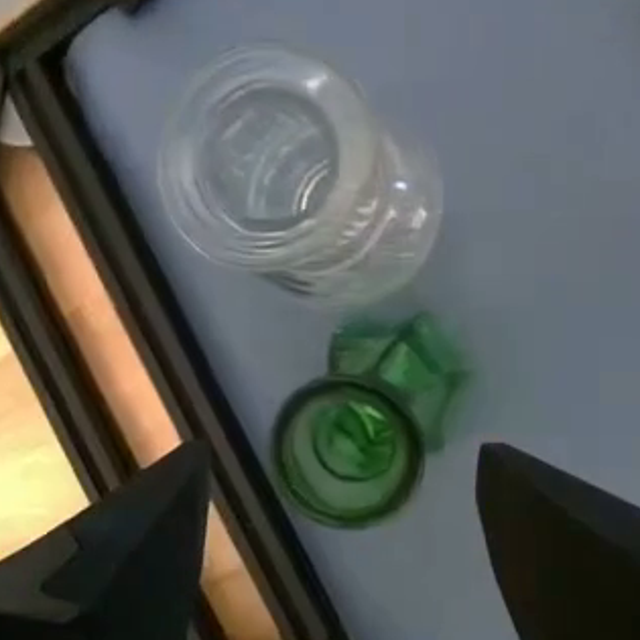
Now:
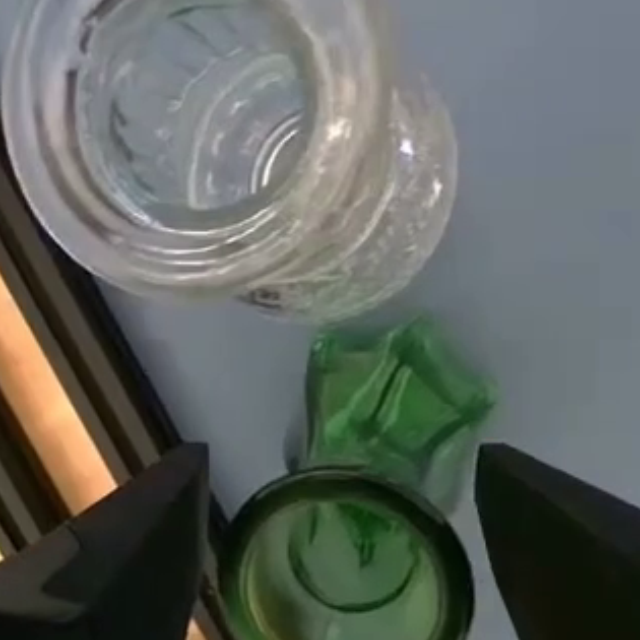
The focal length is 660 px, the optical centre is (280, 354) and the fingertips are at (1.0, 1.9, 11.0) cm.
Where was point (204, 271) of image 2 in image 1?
[258, 255]
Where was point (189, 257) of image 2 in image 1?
[250, 246]
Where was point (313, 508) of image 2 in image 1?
[328, 410]
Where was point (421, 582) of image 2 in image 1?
[396, 462]
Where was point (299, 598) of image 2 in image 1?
[317, 468]
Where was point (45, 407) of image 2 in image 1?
[124, 375]
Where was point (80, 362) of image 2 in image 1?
[155, 340]
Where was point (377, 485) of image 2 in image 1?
[377, 392]
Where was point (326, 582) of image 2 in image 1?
[335, 460]
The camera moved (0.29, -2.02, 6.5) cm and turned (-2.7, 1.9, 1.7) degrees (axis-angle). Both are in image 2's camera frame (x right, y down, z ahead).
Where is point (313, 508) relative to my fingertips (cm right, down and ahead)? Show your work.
In image 1: (328, 410)
Lens distortion: small
Without the rotation = (328, 410) rotated by (2.7, -1.9, -1.7) degrees = (307, 378)
Disparity in y = 378 - 508 = -130 px
Pixels from centre = 378 - 354 = 24 px
Depth = (focal length * move down - pixels from centre * move ahead) / disparity = (660 * (-2.02) - 24 * 6.5) / (-130) = (-1333.2 - 156) / (-130) = -1489.2 / (-130) = 11.5 cm
Right of the camera = (x - centre x) * depth / focal length = (313 - 280) * 11.5 / 660 = 0.6 cm
Down from the camera = (y - centre y) * depth / focal length = (508 - 354) * 11.5 / 660 = 2.7 cm
Offset = (right, down, depth) - fingertips = (0.6, 2.7, 11.5) - (1.0, 1.9, 11.0) = (-0.4, 0.8, 0.5) cm
Between the fingers? yes
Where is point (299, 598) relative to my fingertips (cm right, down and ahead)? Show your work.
In image 1: (317, 468)
Lens distortion: small
Without the rotation = (317, 468) rotated by (2.7, -1.9, -1.7) degrees = (298, 435)
Disparity in y = 435 - 598 = -163 px
Pixels from centre = 435 - 354 = 81 px
Depth = (focal length * move down - pixels from centre * move ahead) / disparity = (660 * (-2.02) - 81 * 6.5) / (-163) = (-1333.2 - 526.5) / (-163) = -1859.7 / (-163) = 11.4 cm
Right of the camera = (x - centre x) * depth / focal length = (299 - 280) * 11.4 / 660 = 0.3 cm
Down from the camera = (y - centre y) * depth / focal length = (598 - 354) * 11.4 / 660 = 4.2 cm
Offset = (right, down, depth) - fingertips = (0.3, 4.2, 11.4) - (1.0, 1.9, 11.0) = (-0.7, 2.3, 0.4) cm
Between the fingers? no
